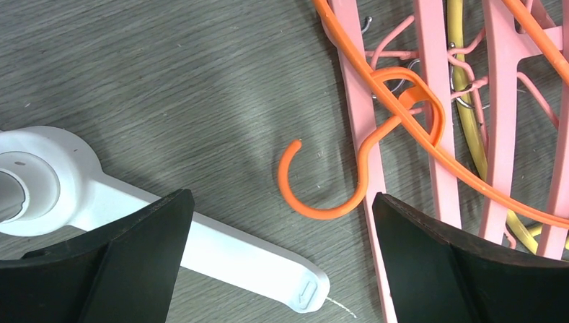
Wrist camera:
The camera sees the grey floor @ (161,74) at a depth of 19 cm.
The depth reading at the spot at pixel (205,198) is 21 cm.
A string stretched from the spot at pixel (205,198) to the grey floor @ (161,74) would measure 8 cm.
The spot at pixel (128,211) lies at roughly 18 cm from the camera.
